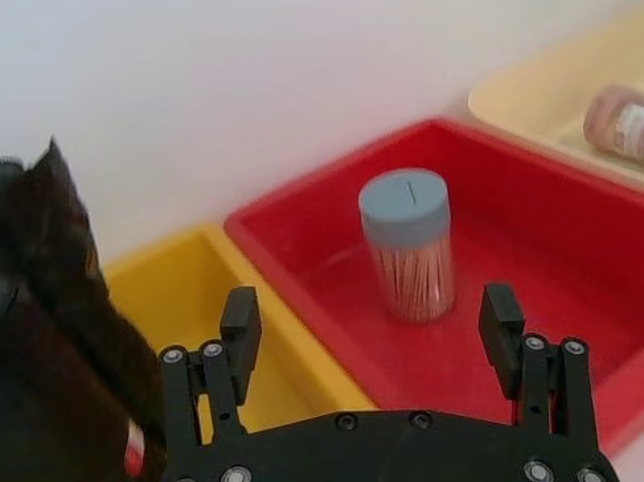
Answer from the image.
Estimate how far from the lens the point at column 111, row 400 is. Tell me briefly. Looks like 18.1 centimetres.
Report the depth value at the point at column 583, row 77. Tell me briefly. Around 47.1 centimetres.
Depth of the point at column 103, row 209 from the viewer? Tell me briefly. The camera is 31.0 centimetres from the point at column 103, row 209.
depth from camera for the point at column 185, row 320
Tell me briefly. 35.2 centimetres or so.
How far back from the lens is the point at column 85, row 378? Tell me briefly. Looks like 16.7 centimetres.
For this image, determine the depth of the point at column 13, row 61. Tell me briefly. Estimated at 26.4 centimetres.
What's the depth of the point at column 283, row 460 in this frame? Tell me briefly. Roughly 10.6 centimetres.
